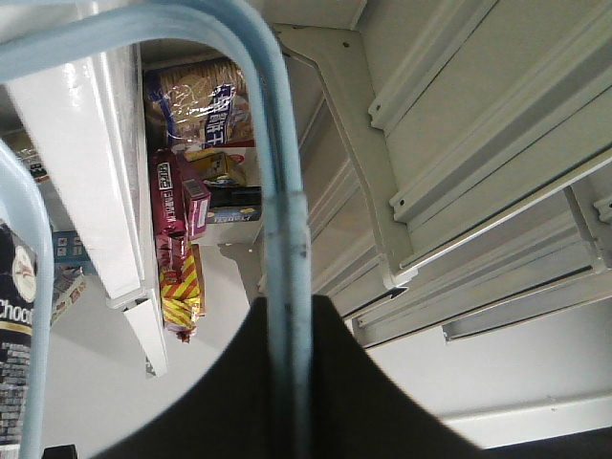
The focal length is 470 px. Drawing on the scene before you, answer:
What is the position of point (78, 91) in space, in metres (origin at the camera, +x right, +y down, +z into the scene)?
(-0.074, -0.042, 0.163)

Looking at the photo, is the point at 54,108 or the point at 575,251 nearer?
the point at 54,108

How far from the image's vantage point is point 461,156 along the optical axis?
0.397 m

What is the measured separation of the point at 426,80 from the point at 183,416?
0.444 metres

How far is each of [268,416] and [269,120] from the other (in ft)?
0.183

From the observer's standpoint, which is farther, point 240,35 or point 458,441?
point 240,35

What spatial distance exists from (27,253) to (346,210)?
0.570 metres

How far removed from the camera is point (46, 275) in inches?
9.52

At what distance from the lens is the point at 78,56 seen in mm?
138

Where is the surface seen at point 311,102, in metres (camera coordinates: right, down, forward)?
(0.026, -0.164, 0.710)

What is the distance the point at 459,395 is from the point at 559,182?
1467 mm

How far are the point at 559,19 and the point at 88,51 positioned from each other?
11.75 inches

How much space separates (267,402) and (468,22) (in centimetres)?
39.4

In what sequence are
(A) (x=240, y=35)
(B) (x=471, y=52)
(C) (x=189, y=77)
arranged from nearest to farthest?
(A) (x=240, y=35)
(B) (x=471, y=52)
(C) (x=189, y=77)

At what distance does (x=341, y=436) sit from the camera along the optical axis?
0.210ft

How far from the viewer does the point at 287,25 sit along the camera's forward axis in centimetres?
60.3

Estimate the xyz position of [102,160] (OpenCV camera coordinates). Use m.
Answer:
(-0.084, -0.022, 0.206)

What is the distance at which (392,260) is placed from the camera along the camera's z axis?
0.497 m

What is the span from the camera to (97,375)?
4.155ft

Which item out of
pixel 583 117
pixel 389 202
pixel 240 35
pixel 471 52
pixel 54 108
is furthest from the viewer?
pixel 389 202

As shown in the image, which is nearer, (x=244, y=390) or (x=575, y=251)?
(x=244, y=390)

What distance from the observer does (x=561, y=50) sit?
29.3 cm

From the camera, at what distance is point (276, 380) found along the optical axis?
8.6 cm
